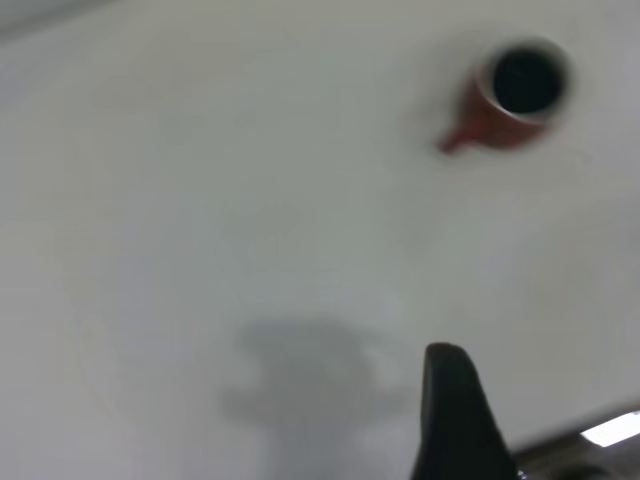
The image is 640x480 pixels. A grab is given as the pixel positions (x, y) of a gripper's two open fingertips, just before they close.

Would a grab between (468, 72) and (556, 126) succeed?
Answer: Yes

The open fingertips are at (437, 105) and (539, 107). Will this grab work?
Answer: No

